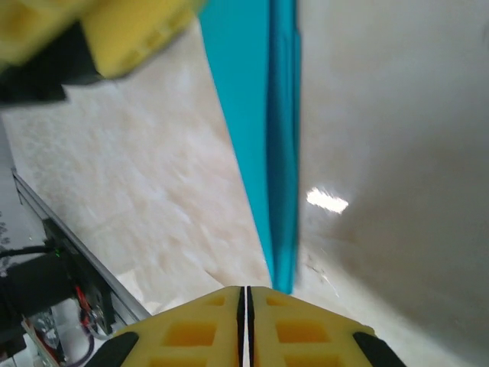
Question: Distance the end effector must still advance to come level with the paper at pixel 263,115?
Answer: 3.7 centimetres.

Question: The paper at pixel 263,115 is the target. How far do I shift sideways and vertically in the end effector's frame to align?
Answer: 0.6 centimetres right, 4.9 centimetres up.

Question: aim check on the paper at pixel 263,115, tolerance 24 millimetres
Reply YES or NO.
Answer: NO

